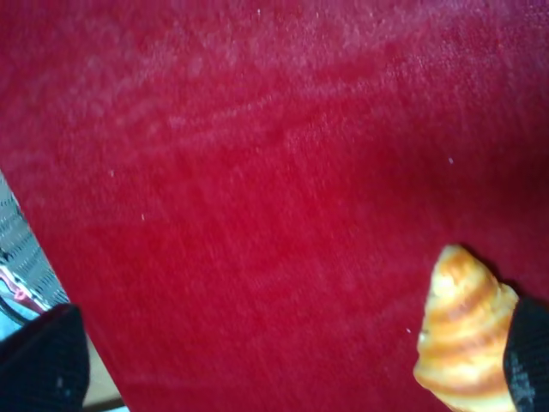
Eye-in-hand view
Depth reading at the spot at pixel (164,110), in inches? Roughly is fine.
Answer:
approx. 13 inches
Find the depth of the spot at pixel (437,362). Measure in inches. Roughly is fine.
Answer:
approx. 13 inches
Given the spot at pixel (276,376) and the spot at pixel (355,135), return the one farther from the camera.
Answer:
the spot at pixel (276,376)
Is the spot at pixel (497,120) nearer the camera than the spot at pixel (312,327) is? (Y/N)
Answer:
Y
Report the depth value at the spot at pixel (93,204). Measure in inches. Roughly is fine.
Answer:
approx. 14 inches
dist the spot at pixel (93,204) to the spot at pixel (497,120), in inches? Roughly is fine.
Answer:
approx. 10 inches
